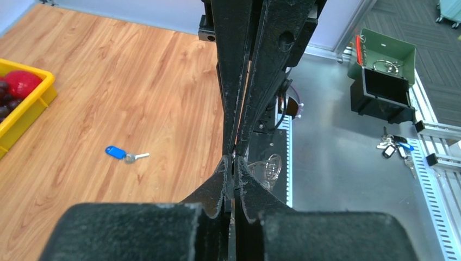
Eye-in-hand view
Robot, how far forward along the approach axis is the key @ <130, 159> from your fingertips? Roughly 7.9 inches
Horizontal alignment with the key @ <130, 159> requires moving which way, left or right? Left
